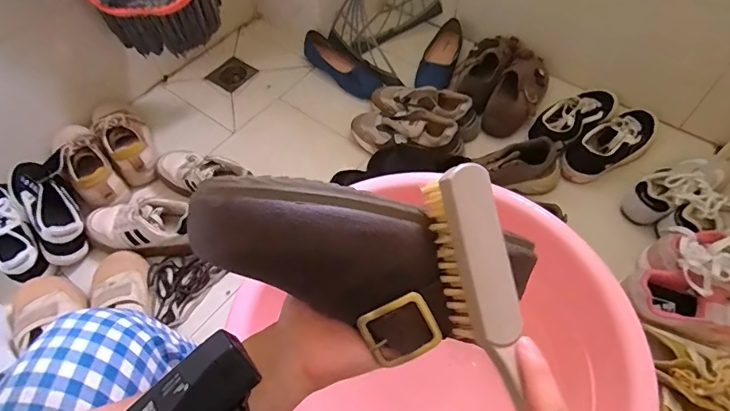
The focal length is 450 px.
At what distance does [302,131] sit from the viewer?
1050mm

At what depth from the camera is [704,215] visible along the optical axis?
2.616 ft

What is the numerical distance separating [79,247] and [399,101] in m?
0.721

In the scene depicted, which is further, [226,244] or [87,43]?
[87,43]

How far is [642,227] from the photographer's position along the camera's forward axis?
856mm

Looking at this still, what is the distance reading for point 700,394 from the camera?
645mm

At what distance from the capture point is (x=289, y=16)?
1190 mm

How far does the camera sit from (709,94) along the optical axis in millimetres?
900

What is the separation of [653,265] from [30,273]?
1124 millimetres

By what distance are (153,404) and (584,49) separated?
113.8cm

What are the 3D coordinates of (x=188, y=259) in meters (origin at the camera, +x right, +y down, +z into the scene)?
(-0.348, 0.107, 0.879)

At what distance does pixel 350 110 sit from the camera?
1.076 metres

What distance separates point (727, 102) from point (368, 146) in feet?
2.352

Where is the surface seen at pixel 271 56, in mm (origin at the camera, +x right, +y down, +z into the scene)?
(-255, -404, 1208)

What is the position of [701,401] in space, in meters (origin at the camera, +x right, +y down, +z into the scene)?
(0.486, 0.283, 0.644)

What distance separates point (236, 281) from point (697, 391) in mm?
754

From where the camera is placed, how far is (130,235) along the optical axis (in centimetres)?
84.0

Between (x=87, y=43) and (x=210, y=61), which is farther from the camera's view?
(x=210, y=61)

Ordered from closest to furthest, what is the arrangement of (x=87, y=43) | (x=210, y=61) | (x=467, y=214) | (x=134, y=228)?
1. (x=467, y=214)
2. (x=134, y=228)
3. (x=87, y=43)
4. (x=210, y=61)

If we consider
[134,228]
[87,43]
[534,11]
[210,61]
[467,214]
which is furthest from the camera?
[210,61]

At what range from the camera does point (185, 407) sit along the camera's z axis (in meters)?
0.229

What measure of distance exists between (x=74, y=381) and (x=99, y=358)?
0.064 feet

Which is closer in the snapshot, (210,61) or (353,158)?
(353,158)
